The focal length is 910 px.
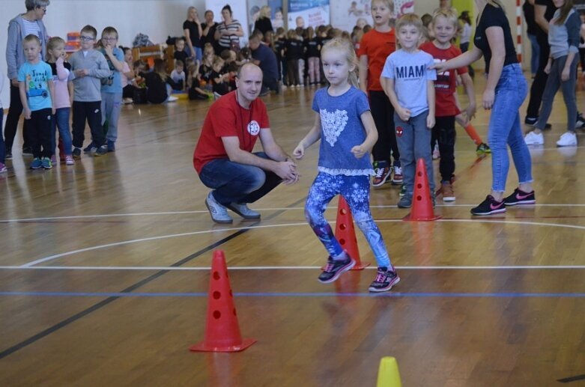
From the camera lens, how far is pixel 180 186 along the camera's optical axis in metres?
8.64

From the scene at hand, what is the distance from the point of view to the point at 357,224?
4891 millimetres

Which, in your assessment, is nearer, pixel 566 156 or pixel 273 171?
pixel 273 171

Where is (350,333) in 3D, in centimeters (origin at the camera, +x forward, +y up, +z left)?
(408, -63, -26)

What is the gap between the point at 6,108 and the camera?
18562 millimetres

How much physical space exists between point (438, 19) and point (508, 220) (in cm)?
192

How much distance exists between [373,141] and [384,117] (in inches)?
124

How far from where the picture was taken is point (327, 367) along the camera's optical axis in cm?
368

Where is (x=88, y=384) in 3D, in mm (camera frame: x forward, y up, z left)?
(3631, -765, 820)

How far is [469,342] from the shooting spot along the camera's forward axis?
3855 mm

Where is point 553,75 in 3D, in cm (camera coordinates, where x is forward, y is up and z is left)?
(1009, 131, -291)

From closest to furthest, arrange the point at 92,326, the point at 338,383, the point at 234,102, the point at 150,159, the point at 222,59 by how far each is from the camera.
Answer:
the point at 338,383
the point at 92,326
the point at 234,102
the point at 150,159
the point at 222,59

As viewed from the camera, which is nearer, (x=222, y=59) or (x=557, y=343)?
(x=557, y=343)

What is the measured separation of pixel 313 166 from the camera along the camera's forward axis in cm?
944

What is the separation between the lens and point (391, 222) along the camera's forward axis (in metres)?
6.47

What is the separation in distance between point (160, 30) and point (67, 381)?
2066cm

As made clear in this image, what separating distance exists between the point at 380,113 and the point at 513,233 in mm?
2292

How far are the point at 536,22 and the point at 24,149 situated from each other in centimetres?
656

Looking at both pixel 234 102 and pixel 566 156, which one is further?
pixel 566 156

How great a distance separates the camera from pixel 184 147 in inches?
458

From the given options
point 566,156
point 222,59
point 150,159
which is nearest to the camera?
point 566,156

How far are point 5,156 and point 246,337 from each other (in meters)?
7.63

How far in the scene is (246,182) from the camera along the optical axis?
6.67 metres
